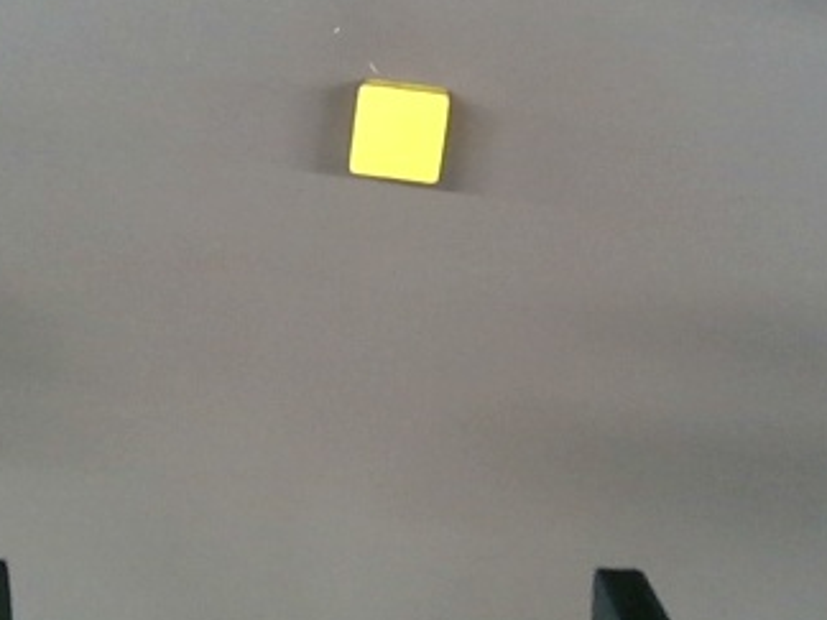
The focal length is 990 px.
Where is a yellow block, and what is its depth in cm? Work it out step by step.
Location: (402, 121)
Edges: (393, 180), (405, 86)
Span in the image = sqrt((405 - 393)^2 + (180 - 86)^2) = 95 px
Physical span: about 5.1 cm
Depth = focal length * physical span / span in the image = 990 * 5.1 / 95 = 53.1 cm
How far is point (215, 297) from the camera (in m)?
0.619
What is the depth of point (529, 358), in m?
0.616
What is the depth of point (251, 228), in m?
0.608
